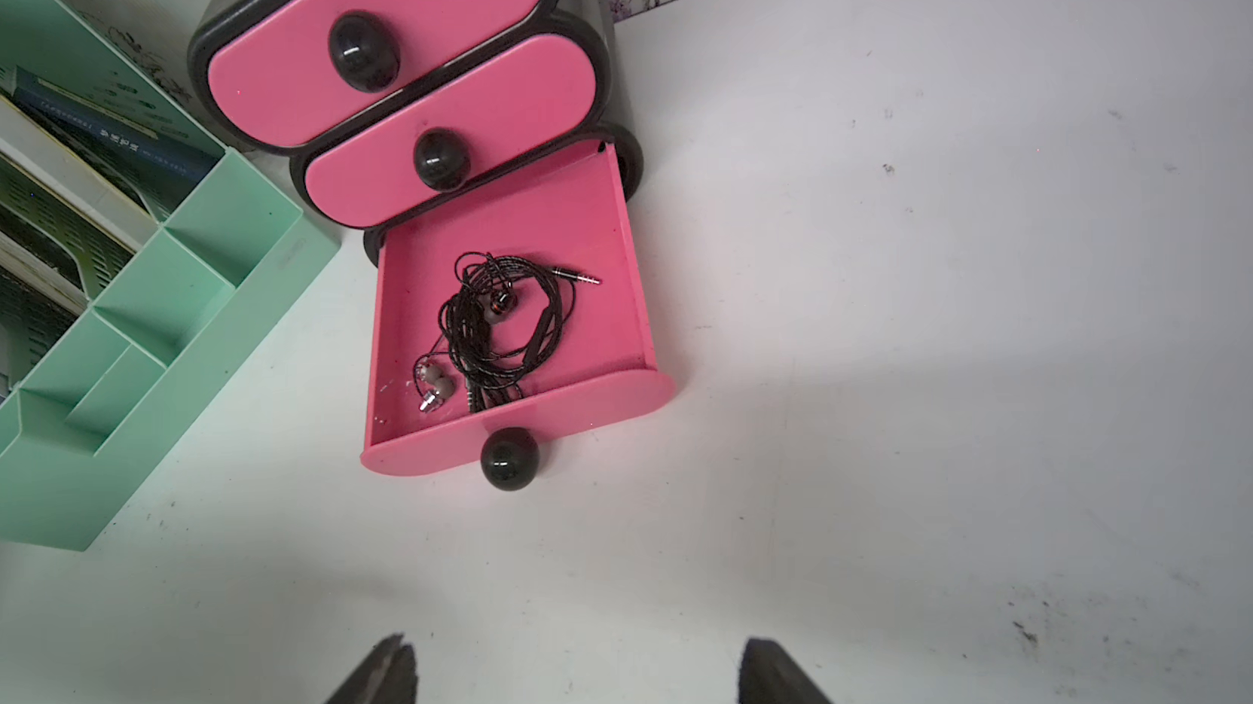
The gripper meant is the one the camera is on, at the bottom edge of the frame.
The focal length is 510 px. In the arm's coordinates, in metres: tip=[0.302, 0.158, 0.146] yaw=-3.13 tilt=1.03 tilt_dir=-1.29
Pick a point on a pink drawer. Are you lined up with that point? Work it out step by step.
Pink drawer: pixel (509, 106)
Spot straight below the gripper: (705, 676)
Error right in the image ≈ -0.055 m
Error up in the image ≈ 0.247 m
Image right, in the arm's axes = (cos(yaw), sin(yaw)) = (cos(-3.13), sin(-3.13)) = (-1.000, -0.012)
Image up, in the arm's axes = (-sin(yaw), cos(yaw)) = (0.012, -1.000)
Move = error right · image right + error up · image up = -0.055 · (-1.000, -0.012) + 0.247 · (0.012, -1.000) = (0.058, -0.246) m
Goal = tip + move = (0.302, 0.158) + (0.058, -0.246) = (0.360, -0.088) m
Length of the move = √(0.058² + (-0.246)²) = 0.253 m
Lined up (within 0.02 m)? 0.253 ≥ 0.02, so no
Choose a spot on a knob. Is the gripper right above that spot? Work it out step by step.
Knob: pixel (363, 44)
Spot straight below the gripper: (705, 676)
Error right in the image ≈ -0.092 m
Error up in the image ≈ 0.224 m
Image right, in the arm's axes = (cos(yaw), sin(yaw)) = (cos(-3.13), sin(-3.13)) = (-1.000, -0.012)
Image up, in the arm's axes = (-sin(yaw), cos(yaw)) = (0.012, -1.000)
Move = error right · image right + error up · image up = -0.092 · (-1.000, -0.012) + 0.224 · (0.012, -1.000) = (0.095, -0.223) m
Goal = tip + move = (0.302, 0.158) + (0.095, -0.223) = (0.397, -0.065) m
Length of the move = √(0.095² + (-0.223)²) = 0.242 m
Lined up (within 0.02 m)? 0.242 ≥ 0.02, so no
